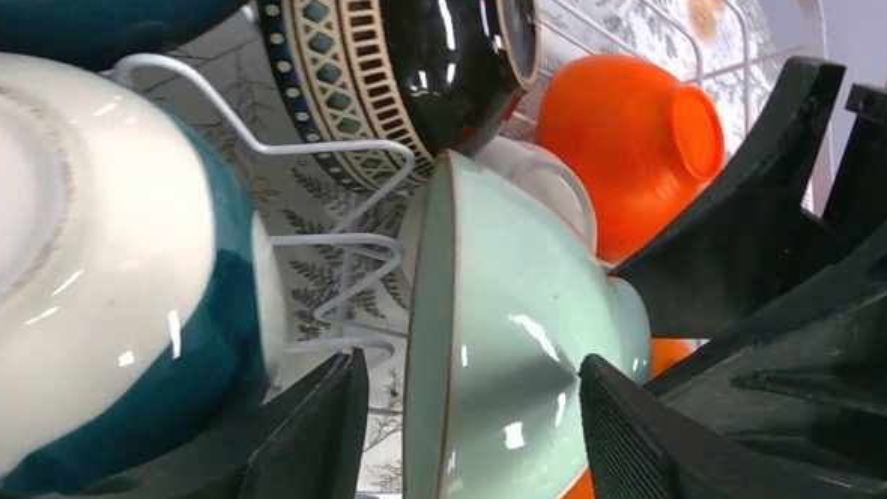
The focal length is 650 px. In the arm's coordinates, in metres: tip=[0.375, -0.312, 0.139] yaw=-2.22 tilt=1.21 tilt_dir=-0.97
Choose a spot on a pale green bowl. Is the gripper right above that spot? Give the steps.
Pale green bowl: at (520, 308)
Spot straight below the gripper: (468, 360)
Offset right in the picture ≈ 0.006 m
Offset up in the picture ≈ 0.011 m
Picture right, in the arm's axes = (cos(yaw), sin(yaw)) = (cos(-2.22), sin(-2.22)) = (-0.605, -0.797)
Picture up, in the arm's axes = (-sin(yaw), cos(yaw)) = (0.797, -0.605)
Move = offset right × picture right + offset up × picture up = 0.006 × (-0.605, -0.797) + 0.011 × (0.797, -0.605) = (0.005, -0.011) m
Goal = tip + move = (0.375, -0.312) + (0.005, -0.011) = (0.380, -0.323) m
Distance to move = √(0.005² + (-0.011)²) = 0.012 m
Lined up (within 0.02 m)? 0.012 < 0.02, so yes
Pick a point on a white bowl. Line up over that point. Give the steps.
White bowl: at (60, 301)
Spot straight below the gripper: (468, 360)
Offset right in the picture ≈ -0.081 m
Offset up in the picture ≈ 0.004 m
Picture right, in the arm's axes = (cos(yaw), sin(yaw)) = (cos(-2.22), sin(-2.22)) = (-0.605, -0.797)
Picture up, in the arm's axes = (-sin(yaw), cos(yaw)) = (0.797, -0.605)
Move = offset right × picture right + offset up × picture up = -0.081 × (-0.605, -0.797) + 0.004 × (0.797, -0.605) = (0.052, 0.062) m
Goal = tip + move = (0.375, -0.312) + (0.052, 0.062) = (0.427, -0.250) m
Distance to move = √(0.052² + 0.062²) = 0.081 m
Lined up before moving (within 0.02 m)? 0.081 ≥ 0.02, so no
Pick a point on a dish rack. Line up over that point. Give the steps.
Dish rack: at (354, 331)
Spot straight below the gripper: (468, 360)
Offset right in the picture ≈ 0.040 m (as if seen from straight overhead; perspective puts the point's pixel left of the landing spot)
Offset up in the picture ≈ 0.024 m
Picture right, in the arm's axes = (cos(yaw), sin(yaw)) = (cos(-2.22), sin(-2.22)) = (-0.605, -0.797)
Picture up, in the arm's axes = (-sin(yaw), cos(yaw)) = (0.797, -0.605)
Move = offset right × picture right + offset up × picture up = 0.040 × (-0.605, -0.797) + 0.024 × (0.797, -0.605) = (-0.005, -0.046) m
Goal = tip + move = (0.375, -0.312) + (-0.005, -0.046) = (0.370, -0.358) m
Distance to move = √((-0.005)² + (-0.046)²) = 0.046 m
Lined up before moving (within 0.02 m)? 0.046 ≥ 0.02, so no
